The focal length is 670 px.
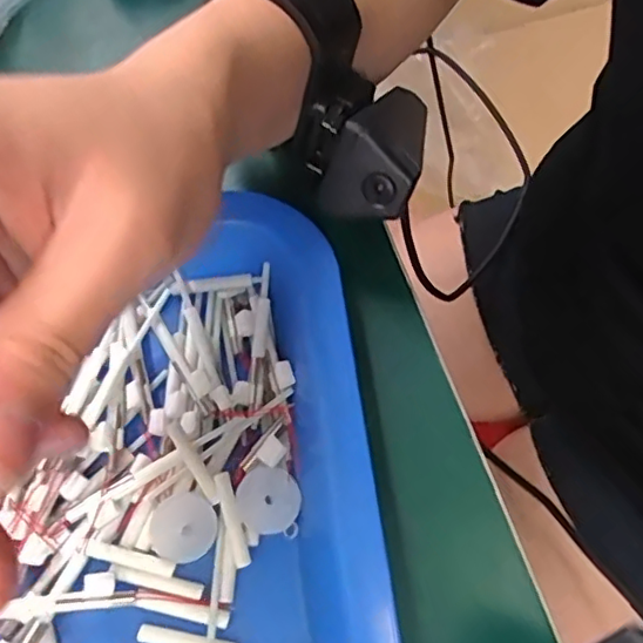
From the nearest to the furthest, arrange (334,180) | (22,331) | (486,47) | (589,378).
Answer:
(22,331) < (334,180) < (589,378) < (486,47)

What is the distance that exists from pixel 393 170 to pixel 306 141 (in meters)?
0.037

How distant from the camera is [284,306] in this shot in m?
0.243

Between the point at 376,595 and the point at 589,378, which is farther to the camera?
the point at 589,378

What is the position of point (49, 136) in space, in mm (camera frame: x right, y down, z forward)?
(-53, -36, 132)

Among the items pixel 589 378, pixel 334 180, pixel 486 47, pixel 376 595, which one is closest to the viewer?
pixel 376 595

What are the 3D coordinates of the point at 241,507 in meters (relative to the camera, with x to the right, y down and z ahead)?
(-0.026, 0.061, 0.222)

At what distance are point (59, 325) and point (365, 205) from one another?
127mm

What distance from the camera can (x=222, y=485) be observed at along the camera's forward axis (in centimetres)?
22.1

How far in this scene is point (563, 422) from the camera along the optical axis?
0.477 meters

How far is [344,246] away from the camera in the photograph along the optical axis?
0.253 metres

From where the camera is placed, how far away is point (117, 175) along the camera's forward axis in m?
0.137

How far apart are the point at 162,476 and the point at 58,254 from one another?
10.9 centimetres

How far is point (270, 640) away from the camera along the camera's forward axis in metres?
0.212

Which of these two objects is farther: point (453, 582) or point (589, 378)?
point (589, 378)

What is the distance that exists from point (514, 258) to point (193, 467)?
31.3 centimetres

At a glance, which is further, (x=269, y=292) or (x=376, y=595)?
(x=269, y=292)

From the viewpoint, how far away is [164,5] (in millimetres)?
333

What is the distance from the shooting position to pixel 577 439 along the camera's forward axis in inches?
18.70

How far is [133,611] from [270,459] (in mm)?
63

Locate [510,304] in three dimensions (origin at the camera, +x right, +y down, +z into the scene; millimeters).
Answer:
(134, -12, 476)

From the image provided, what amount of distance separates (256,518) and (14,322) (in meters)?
0.120

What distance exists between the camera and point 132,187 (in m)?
0.137
